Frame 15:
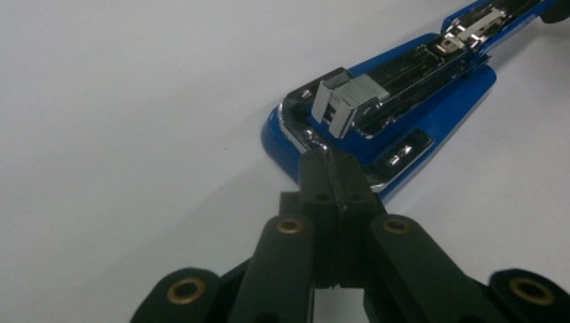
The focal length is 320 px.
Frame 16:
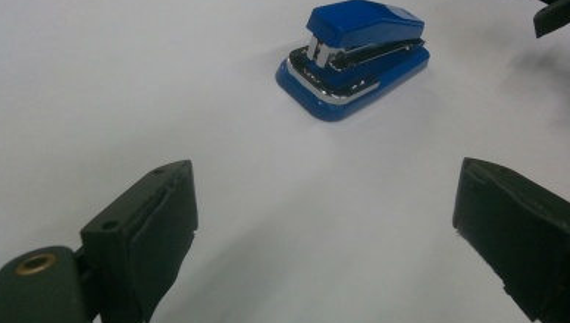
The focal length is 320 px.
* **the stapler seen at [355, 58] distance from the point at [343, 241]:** 11.7cm
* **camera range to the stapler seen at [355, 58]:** 20.1cm
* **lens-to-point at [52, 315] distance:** 5.0cm
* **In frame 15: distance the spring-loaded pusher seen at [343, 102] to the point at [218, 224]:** 5.8cm
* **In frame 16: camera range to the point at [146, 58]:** 20.4cm
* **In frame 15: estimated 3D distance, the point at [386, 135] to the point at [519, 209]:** 7.1cm
